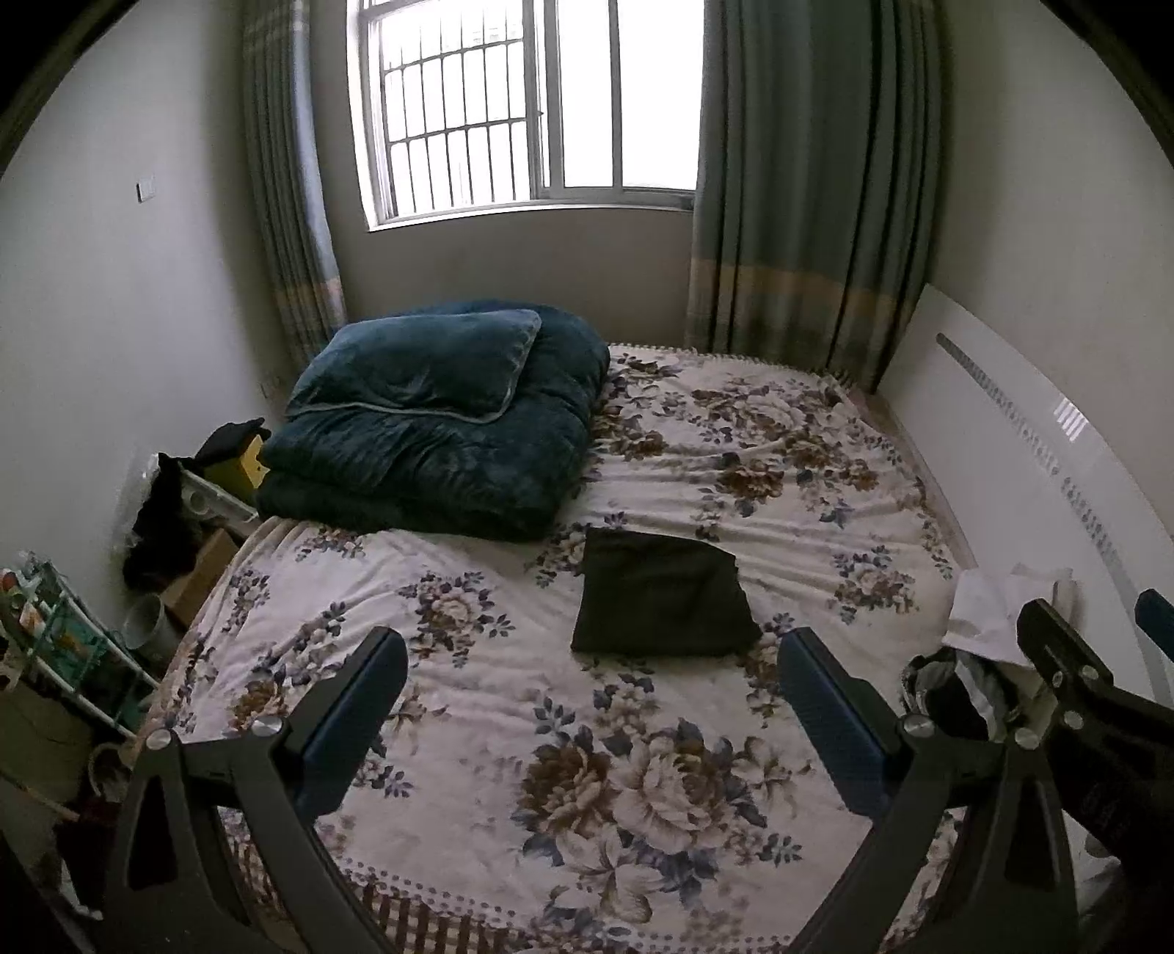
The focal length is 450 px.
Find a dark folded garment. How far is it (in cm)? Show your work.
Location: (662, 604)
Opposite edges: (584, 589), (749, 604)
Apparent size = √((749 − 584)² + (604 − 589)²) = 166 px
Real size ≈ 32.2 cm
Depth = focal length × real size / apparent size = 450 × 32.2 / 166 = 87.3 cm
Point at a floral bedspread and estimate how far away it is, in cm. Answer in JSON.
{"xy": [514, 705], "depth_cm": 70.1}
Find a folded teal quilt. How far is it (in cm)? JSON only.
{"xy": [441, 426], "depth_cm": 100.7}
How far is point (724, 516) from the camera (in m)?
1.00
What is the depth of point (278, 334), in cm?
184.7
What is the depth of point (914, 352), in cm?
130.0
